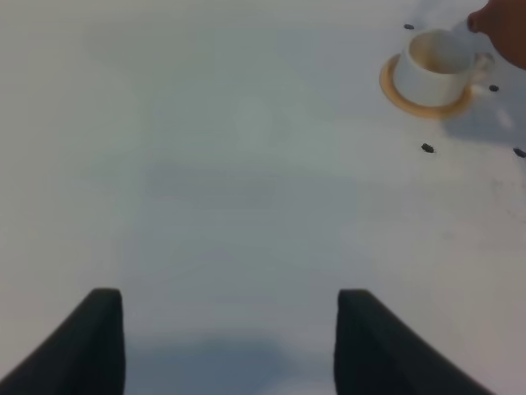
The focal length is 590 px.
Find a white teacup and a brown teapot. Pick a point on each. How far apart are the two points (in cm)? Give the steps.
White teacup: pixel (436, 68), depth ≈ 45.3 cm
Brown teapot: pixel (501, 19), depth ≈ 37.3 cm
Difference across the image ≈ 2.0 cm
Depth difference = 45.3 - 37.3 = 8.0 cm
Distance = √(difference across the image² + depth difference²) = √(2.0² + 8.0²) = 8.2 cm
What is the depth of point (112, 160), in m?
0.411
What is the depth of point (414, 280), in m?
0.355
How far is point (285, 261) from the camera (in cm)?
36.2
